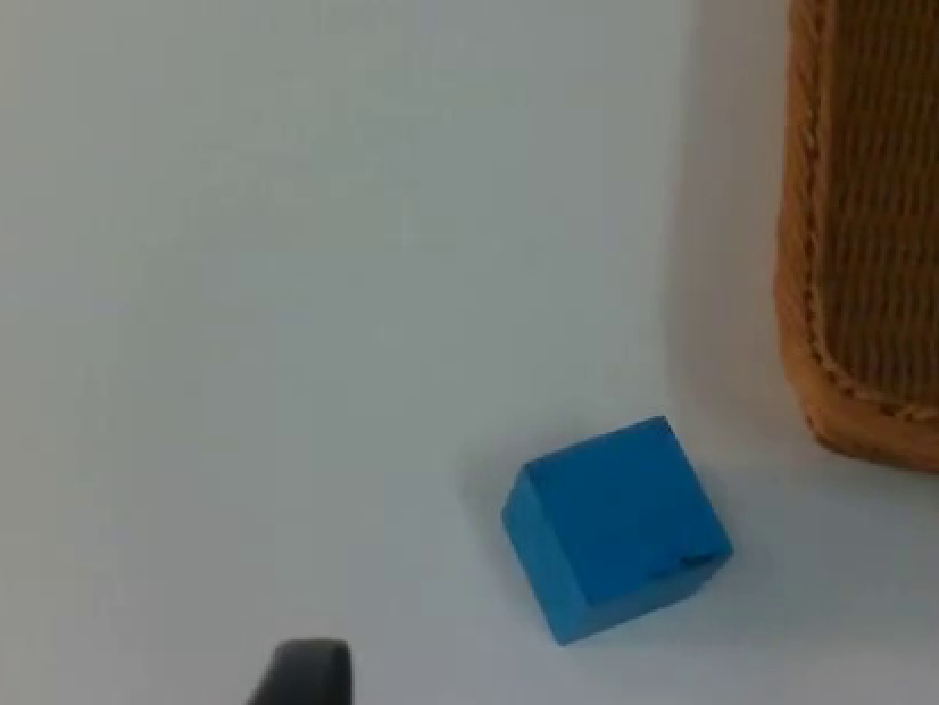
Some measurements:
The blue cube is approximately 61 millimetres in width.
